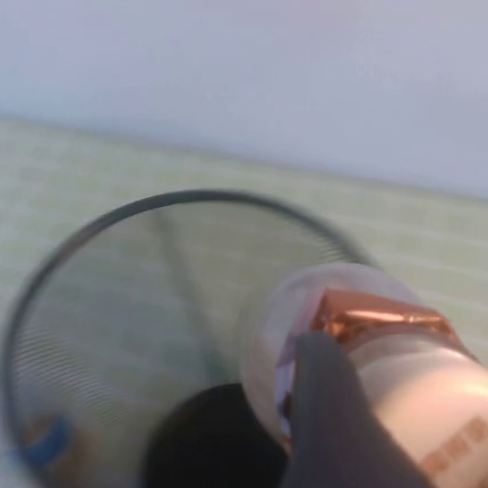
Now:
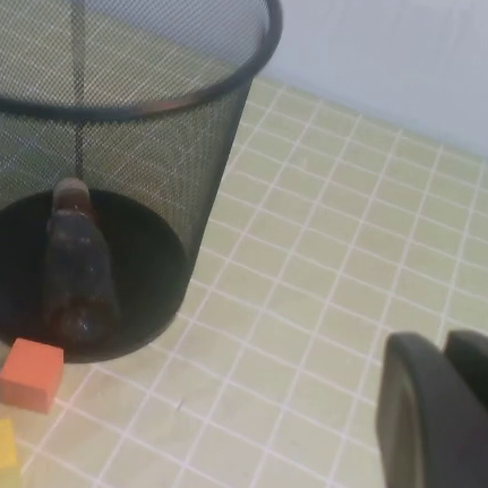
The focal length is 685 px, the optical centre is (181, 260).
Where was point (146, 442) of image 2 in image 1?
out of view
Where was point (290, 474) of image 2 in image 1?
out of view
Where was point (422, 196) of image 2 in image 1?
out of view
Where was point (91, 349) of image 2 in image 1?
out of view
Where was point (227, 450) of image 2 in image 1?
out of view
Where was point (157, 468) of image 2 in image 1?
out of view
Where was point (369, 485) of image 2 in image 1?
out of view
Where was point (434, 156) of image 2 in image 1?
out of view
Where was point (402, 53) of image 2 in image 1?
out of view
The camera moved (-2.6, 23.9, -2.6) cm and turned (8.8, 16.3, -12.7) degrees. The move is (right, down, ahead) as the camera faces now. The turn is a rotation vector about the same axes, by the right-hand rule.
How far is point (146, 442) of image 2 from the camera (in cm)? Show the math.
In image 1: out of view, so can't triangulate
Depth by eye ≈ 47.3 cm
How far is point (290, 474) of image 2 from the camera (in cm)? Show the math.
In image 1: out of view, so can't triangulate
Depth by eye ≈ 46.9 cm
